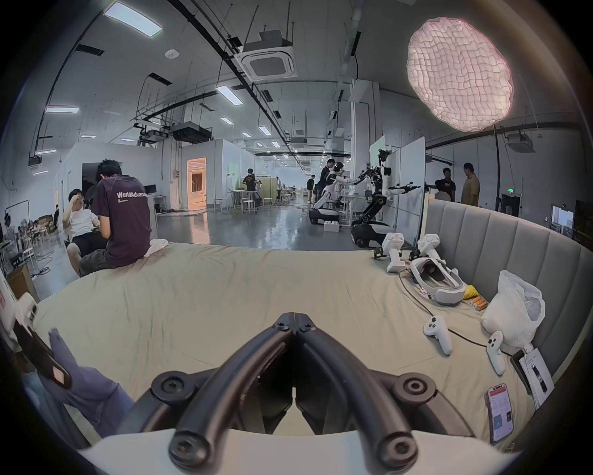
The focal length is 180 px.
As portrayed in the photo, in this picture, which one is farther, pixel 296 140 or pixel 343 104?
pixel 296 140

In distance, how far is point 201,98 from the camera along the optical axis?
3.441 m

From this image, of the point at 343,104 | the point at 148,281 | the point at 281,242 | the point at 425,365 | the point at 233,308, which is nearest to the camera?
the point at 425,365

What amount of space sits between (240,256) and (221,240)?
2406mm

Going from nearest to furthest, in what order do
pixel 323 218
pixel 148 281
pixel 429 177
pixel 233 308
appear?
1. pixel 233 308
2. pixel 148 281
3. pixel 323 218
4. pixel 429 177

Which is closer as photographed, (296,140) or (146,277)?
(146,277)

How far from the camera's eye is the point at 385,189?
2267 millimetres

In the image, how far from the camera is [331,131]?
6.540 metres

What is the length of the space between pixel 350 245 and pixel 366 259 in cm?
185.5

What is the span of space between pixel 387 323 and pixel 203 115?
8.129 metres

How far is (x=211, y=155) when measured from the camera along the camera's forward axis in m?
6.095

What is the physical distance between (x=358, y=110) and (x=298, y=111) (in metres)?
2.752

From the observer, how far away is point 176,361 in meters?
0.270

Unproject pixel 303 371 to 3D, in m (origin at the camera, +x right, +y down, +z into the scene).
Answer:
(0.004, 0.071, 0.077)

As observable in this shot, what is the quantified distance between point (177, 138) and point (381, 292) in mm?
7879

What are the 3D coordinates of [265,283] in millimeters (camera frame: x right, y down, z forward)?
(-121, 175, 653)

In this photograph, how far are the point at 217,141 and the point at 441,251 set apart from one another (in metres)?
7.676

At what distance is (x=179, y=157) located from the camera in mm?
6003

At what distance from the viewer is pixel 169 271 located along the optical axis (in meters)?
0.675

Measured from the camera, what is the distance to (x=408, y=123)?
5101 mm

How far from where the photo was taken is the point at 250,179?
247.22 inches

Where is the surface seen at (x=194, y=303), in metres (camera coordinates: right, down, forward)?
(-0.335, 0.215, 0.484)

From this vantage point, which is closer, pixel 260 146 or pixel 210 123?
pixel 210 123
